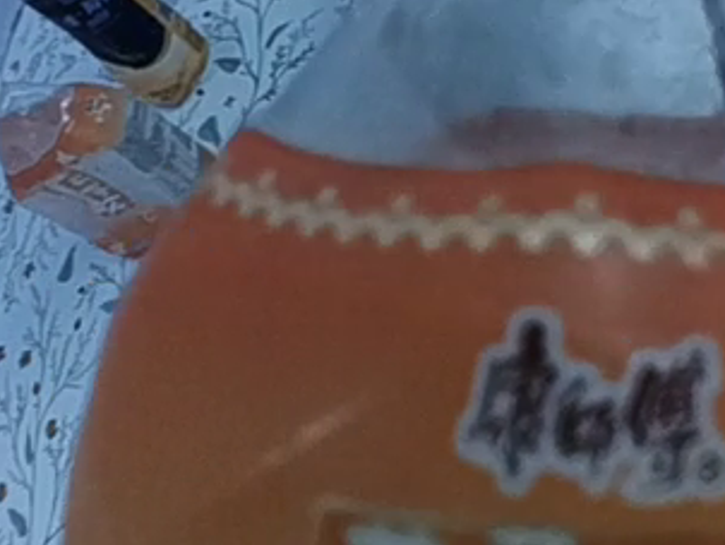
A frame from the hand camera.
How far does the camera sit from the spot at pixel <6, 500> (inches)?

Approximately 22.5 in.

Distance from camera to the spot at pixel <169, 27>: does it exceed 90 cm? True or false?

False.

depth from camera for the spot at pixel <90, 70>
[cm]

It's about 72.0 cm away.

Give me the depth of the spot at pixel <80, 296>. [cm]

Roughly 60.4 cm from the viewpoint.

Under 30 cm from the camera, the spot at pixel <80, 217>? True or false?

False.

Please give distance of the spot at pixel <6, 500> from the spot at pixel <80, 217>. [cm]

Close to 23.3 cm.

